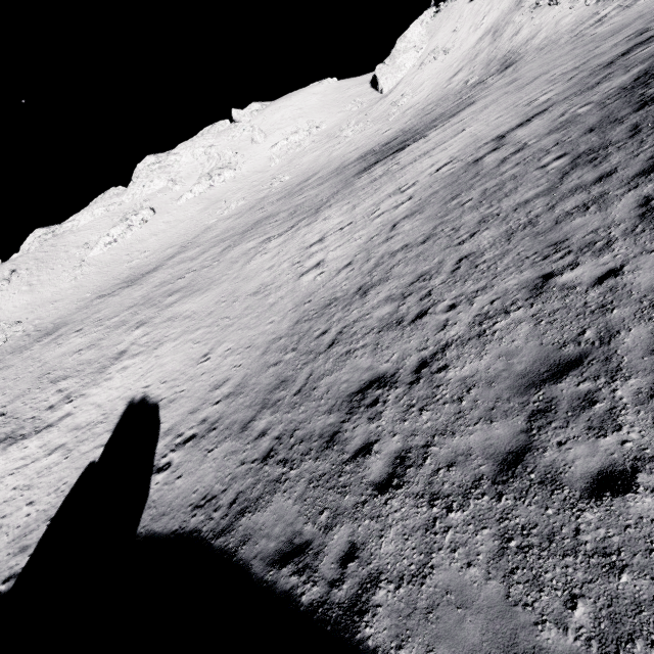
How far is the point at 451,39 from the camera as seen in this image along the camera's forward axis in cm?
4862

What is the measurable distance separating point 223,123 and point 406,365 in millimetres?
82129

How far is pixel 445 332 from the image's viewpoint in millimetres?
8211

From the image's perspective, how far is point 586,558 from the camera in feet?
12.4

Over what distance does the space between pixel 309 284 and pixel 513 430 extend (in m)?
12.6

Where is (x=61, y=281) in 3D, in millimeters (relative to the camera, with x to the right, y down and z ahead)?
(-37709, -6466, 46500)

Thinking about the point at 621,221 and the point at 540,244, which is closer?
the point at 621,221

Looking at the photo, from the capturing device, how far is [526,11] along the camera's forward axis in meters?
38.4

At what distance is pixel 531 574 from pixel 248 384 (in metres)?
10.7

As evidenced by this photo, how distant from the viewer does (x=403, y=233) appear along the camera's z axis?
14148 millimetres

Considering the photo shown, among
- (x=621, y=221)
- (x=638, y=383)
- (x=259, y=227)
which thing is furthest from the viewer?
(x=259, y=227)

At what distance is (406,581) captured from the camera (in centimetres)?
479

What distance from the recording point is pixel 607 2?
29.7 meters

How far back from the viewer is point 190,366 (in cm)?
1741

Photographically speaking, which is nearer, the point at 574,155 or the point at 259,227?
the point at 574,155

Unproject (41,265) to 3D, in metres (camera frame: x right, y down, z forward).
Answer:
(-44.14, -9.55, 50.53)

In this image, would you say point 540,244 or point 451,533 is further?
point 540,244

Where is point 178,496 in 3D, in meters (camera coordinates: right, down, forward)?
(-4.69, 5.33, 10.30)

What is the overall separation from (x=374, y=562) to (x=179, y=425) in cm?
1095

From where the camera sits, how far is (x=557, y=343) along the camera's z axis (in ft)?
19.8

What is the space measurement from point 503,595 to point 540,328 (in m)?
4.62

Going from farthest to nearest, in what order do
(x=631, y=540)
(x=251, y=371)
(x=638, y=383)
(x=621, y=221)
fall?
(x=251, y=371) > (x=621, y=221) > (x=638, y=383) > (x=631, y=540)

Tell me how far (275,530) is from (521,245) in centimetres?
924
